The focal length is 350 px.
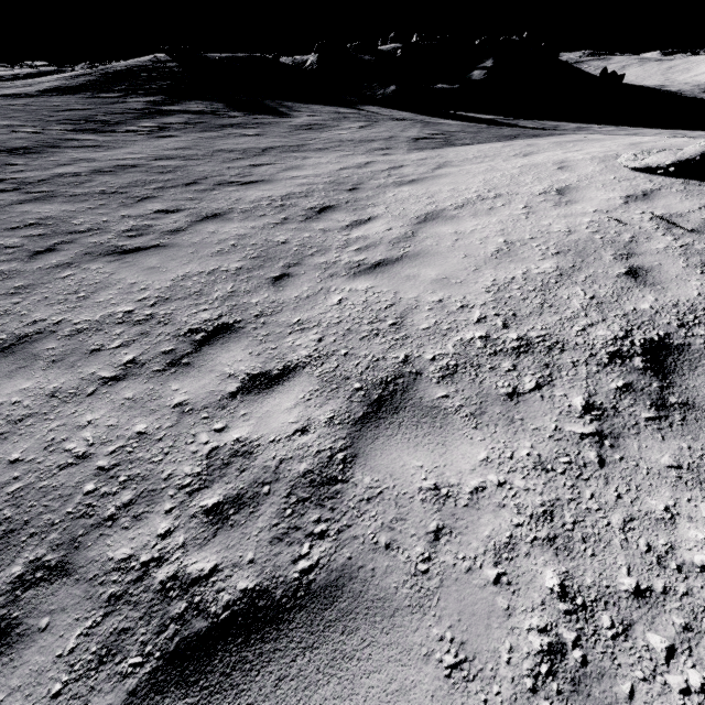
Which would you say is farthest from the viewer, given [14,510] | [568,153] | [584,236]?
[568,153]

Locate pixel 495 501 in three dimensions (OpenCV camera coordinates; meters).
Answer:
(0.86, 0.90, 2.14)

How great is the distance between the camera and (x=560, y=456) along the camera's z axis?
2.30 metres

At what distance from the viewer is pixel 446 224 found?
18.2 feet

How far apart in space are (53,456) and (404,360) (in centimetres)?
295

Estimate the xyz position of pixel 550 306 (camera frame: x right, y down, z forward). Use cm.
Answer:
(198, -46, 354)

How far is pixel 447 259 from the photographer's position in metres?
4.61

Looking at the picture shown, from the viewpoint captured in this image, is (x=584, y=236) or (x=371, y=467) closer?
(x=371, y=467)

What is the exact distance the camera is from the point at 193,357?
3.63 meters

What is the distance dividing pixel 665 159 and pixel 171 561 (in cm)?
806

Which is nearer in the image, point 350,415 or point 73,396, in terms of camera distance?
point 350,415

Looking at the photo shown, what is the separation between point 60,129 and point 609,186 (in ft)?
57.3

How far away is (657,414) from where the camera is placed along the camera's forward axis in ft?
8.00

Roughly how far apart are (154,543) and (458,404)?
230 cm

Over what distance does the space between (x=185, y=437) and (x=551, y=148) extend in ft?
36.4

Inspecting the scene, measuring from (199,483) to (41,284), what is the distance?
4452mm

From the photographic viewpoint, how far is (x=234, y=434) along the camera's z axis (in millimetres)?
2859

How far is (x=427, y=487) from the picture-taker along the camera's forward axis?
2.27 metres

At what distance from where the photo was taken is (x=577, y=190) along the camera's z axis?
571 cm

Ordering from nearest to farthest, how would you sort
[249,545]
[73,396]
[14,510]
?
[249,545] → [14,510] → [73,396]

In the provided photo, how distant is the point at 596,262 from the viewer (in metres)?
4.00

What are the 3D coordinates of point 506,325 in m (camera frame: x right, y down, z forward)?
(1.49, -0.26, 3.42)
